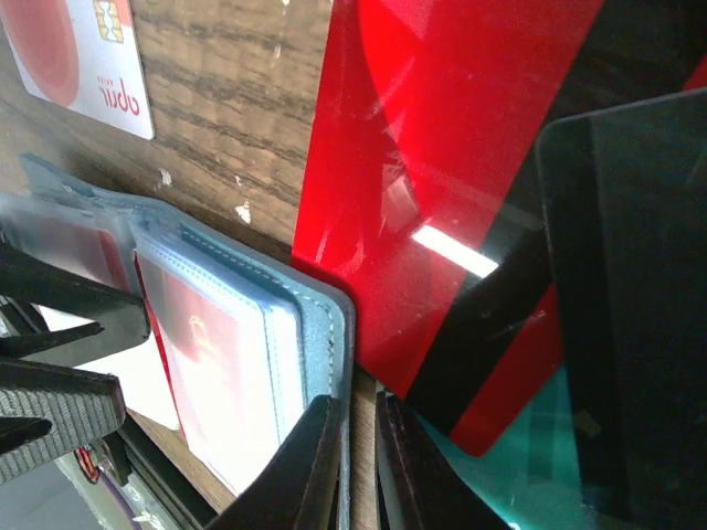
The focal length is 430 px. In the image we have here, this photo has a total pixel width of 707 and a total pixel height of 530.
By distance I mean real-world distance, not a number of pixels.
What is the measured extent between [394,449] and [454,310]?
2.5cm

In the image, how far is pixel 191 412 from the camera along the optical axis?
0.485 feet

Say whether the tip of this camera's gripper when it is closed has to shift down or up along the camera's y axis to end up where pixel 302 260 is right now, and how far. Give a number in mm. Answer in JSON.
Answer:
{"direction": "up", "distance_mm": 35}

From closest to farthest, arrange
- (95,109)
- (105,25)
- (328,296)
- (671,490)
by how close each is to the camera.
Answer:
(671,490), (328,296), (105,25), (95,109)

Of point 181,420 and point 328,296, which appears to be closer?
point 328,296

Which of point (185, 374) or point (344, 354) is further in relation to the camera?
point (185, 374)

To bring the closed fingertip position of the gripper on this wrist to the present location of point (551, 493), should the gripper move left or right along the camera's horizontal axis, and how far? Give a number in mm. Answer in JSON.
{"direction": "right", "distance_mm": 33}

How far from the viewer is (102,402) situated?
4.19 inches

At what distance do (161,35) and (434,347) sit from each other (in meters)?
0.089

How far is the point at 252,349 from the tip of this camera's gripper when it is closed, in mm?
29

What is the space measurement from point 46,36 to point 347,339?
0.430 feet

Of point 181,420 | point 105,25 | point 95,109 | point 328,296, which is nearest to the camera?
point 328,296

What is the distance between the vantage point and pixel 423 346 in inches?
3.10

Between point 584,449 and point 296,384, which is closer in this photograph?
point 584,449

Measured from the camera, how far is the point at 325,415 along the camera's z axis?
3.20 inches

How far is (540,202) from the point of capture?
55 millimetres

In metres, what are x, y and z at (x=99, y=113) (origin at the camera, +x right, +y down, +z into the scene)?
(-0.075, -0.045, 0.128)

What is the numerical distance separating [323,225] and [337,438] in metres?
0.041

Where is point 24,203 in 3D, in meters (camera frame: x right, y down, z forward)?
(-0.110, -0.021, 0.144)

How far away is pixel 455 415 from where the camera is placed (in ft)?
0.264

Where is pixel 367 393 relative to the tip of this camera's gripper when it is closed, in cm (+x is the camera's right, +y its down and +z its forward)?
(0.2, -0.5, 0.3)

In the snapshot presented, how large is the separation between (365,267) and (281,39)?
0.141 feet

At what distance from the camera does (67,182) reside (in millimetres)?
142

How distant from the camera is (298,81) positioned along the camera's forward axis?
0.075 meters

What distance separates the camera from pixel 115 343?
0.473ft

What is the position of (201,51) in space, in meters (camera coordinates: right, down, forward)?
(-0.031, -0.044, 0.088)

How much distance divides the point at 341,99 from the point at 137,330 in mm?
112
